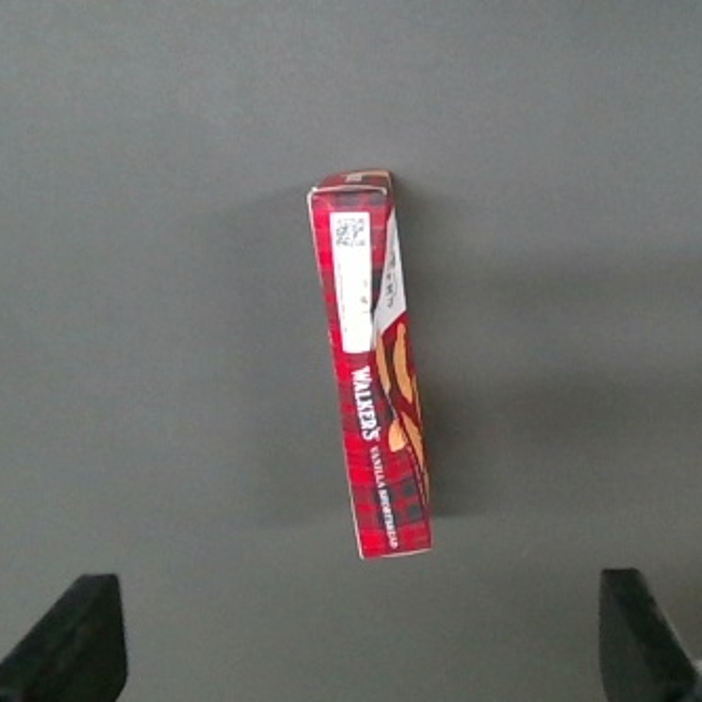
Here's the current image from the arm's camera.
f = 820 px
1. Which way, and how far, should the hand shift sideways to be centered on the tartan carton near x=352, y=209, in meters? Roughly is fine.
0.02 to the left
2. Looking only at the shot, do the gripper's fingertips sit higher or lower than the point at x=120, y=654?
higher
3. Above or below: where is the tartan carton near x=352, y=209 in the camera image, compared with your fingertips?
above
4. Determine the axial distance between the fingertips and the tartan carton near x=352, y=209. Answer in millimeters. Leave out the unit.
254
